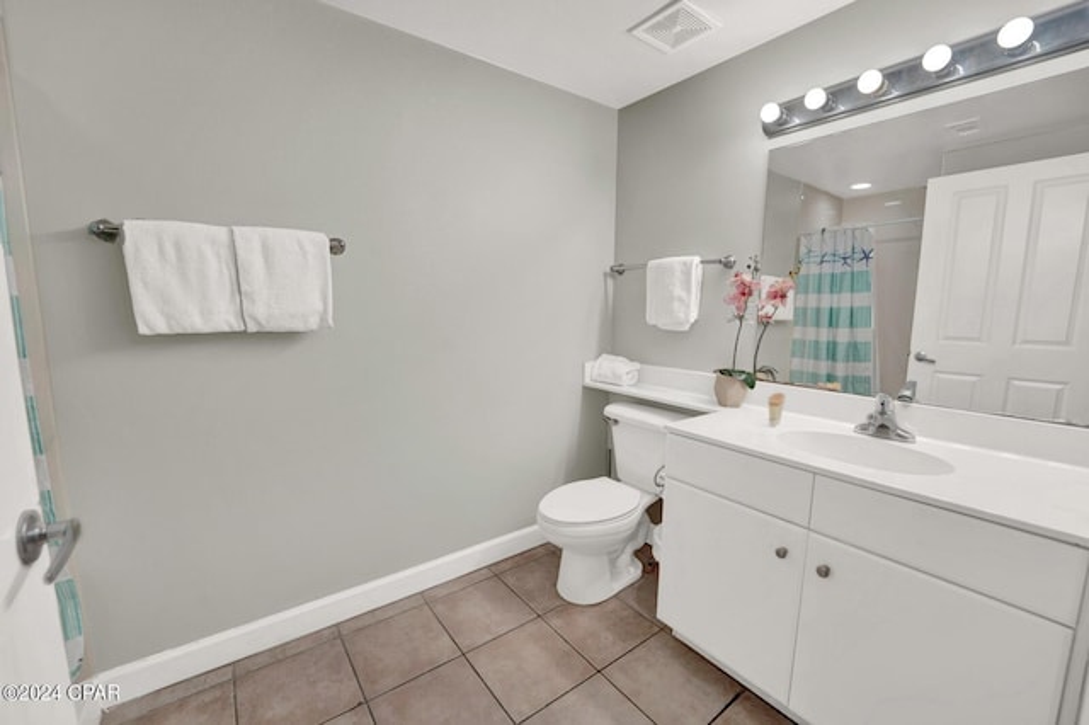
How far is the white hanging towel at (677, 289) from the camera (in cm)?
200.0
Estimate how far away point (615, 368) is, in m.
2.307
